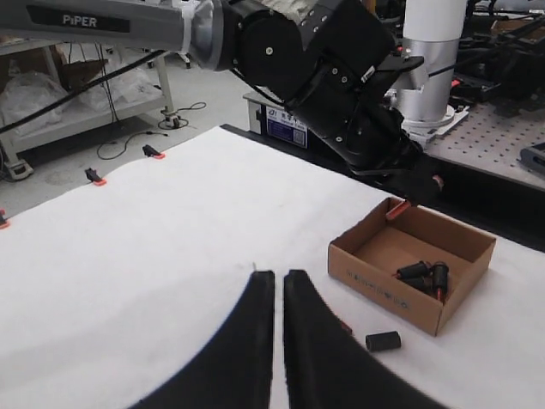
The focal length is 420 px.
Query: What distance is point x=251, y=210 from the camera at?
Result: Looking through the camera, point x=251, y=210 is about 0.690 meters away.
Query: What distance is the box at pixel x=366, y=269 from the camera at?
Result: Looking through the camera, the box at pixel x=366, y=269 is about 0.500 meters away.
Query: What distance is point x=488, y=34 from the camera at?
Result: Looking through the camera, point x=488, y=34 is about 1.060 meters away.
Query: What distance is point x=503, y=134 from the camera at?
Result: Looking through the camera, point x=503, y=134 is about 0.730 meters away.
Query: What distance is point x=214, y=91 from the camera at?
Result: Looking through the camera, point x=214, y=91 is about 3.245 meters away.
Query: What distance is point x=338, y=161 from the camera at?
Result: Looking through the camera, point x=338, y=161 is about 0.821 meters away.
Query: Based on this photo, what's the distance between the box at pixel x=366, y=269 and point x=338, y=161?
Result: The distance separating the box at pixel x=366, y=269 and point x=338, y=161 is roughly 0.360 meters.
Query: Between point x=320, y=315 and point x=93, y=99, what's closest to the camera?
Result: Checking point x=320, y=315 against point x=93, y=99, the one with less depth is point x=320, y=315.
